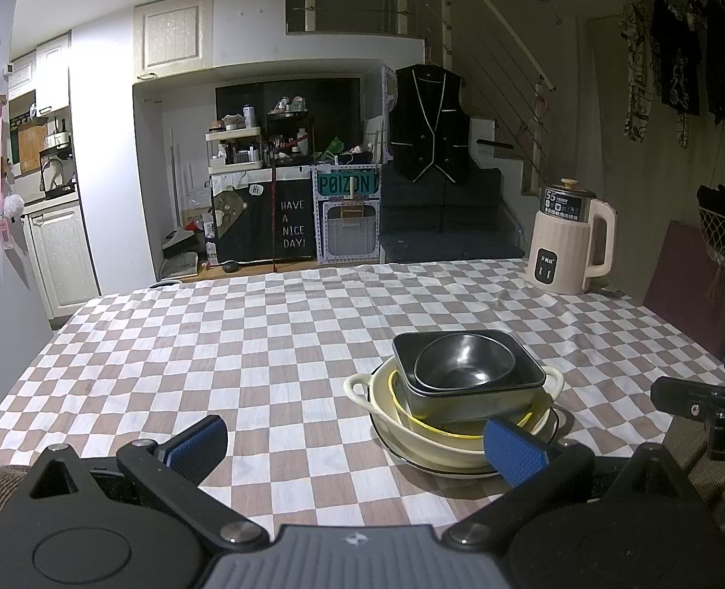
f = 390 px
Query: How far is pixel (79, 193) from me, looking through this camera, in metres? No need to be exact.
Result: 1.80
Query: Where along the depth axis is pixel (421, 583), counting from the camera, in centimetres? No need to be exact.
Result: 5
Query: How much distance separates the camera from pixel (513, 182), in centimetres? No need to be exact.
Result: 231
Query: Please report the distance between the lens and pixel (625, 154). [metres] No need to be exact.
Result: 2.28
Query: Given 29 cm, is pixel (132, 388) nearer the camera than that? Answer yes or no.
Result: No
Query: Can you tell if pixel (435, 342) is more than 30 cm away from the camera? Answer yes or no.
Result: Yes
